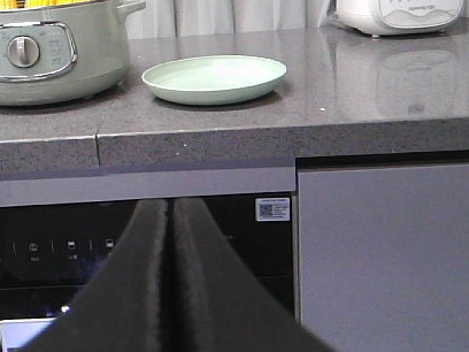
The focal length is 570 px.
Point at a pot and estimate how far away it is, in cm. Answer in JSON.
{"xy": [37, 55], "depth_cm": 70.9}
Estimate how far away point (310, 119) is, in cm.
65.3
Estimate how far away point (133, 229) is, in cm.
10.1
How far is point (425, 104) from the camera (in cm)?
67.4
